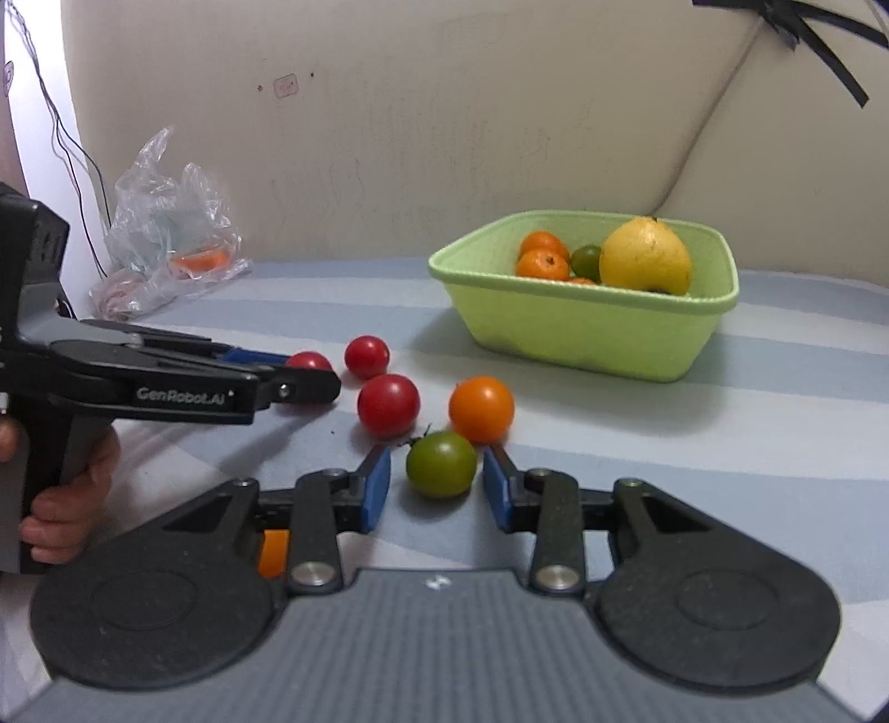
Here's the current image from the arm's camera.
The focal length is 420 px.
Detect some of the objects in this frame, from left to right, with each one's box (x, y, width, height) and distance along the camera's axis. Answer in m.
1. clear plastic bag: [90, 127, 160, 193], 0.487 m
2. green tomato: [406, 431, 71, 67], 0.140 m
3. green plastic basket: [428, 210, 310, 172], 0.181 m
4. orange tomato: [448, 376, 67, 68], 0.177 m
5. orange tomato: [516, 249, 54, 32], 0.276 m
6. orange tomato: [519, 230, 52, 31], 0.308 m
7. green tomato: [571, 244, 30, 40], 0.307 m
8. yellow round fruit: [599, 217, 94, 79], 0.235 m

